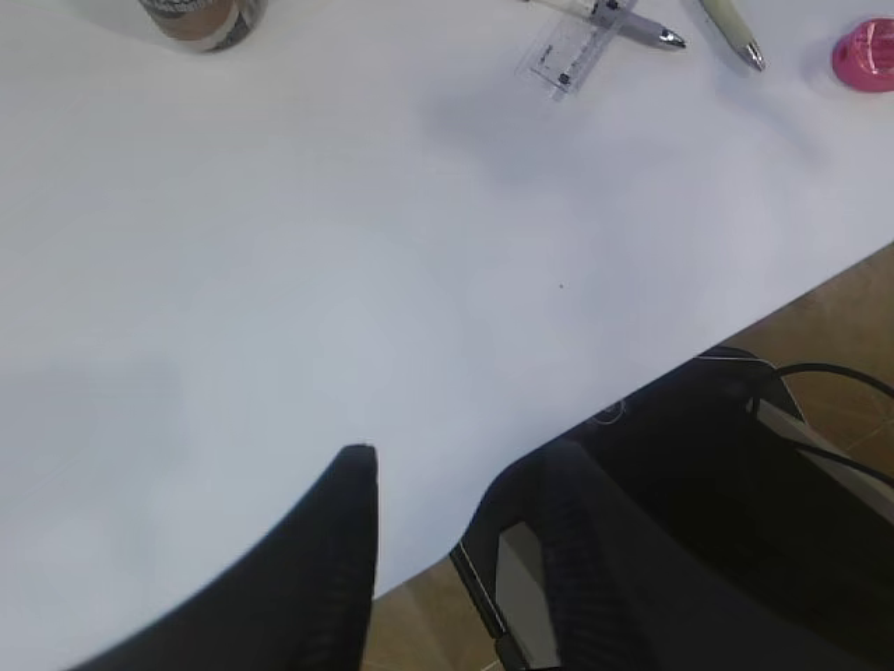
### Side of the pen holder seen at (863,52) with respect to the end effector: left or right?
Right.

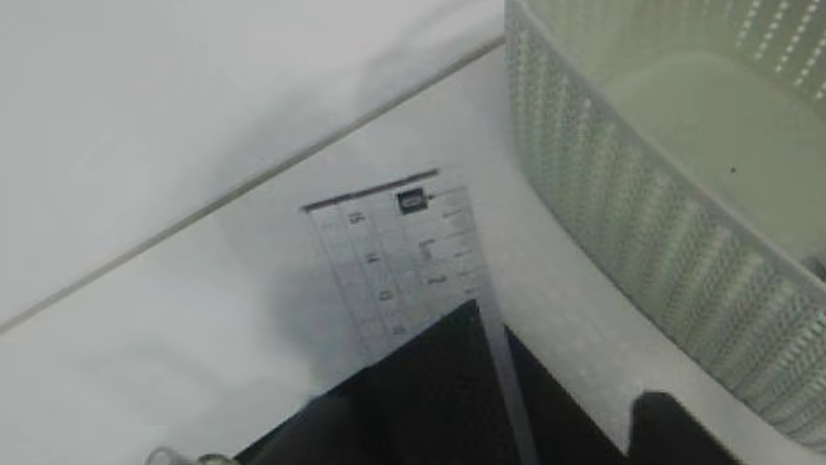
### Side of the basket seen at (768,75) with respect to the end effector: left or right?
Right.

